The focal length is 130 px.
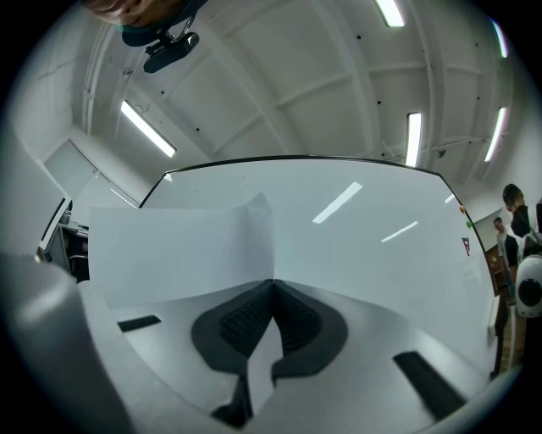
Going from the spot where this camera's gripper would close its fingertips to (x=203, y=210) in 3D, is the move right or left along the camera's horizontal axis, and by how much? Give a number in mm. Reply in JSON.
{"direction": "left", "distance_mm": 156}

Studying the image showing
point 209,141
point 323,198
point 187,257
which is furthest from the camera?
point 209,141

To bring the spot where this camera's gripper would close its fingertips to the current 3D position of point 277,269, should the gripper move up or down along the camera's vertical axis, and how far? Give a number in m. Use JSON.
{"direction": "down", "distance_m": 0.026}

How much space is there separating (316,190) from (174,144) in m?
3.282

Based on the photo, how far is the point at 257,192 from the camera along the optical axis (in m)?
0.297

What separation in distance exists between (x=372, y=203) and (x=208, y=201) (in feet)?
1.260

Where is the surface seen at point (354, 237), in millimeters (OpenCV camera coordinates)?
(144, 38, 198)

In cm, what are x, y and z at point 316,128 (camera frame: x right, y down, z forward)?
(85.1, -167.4, 209.4)

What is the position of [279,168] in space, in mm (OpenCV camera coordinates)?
(23, -135, 349)

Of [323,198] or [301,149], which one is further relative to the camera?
[301,149]

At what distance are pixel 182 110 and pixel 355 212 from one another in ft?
10.577

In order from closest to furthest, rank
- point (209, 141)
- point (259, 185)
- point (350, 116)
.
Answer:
point (259, 185), point (350, 116), point (209, 141)

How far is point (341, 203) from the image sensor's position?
246mm

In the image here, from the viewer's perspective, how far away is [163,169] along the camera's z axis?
8.090 ft

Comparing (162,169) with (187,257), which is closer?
(187,257)

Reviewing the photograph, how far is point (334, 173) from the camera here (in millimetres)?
310

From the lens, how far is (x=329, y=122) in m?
1.951

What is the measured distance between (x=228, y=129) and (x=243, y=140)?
37.9cm

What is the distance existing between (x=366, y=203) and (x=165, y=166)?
3.776 m

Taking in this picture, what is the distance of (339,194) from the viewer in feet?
0.860

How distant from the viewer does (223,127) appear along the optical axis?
2.150 metres

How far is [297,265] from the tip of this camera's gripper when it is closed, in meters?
0.094

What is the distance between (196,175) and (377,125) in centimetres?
284.9

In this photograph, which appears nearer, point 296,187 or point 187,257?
point 187,257

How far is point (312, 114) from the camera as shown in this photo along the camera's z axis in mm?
1885

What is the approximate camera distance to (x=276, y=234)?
21.4cm

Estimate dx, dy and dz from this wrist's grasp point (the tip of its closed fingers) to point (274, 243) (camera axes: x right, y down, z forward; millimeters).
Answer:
(12, -8, 96)
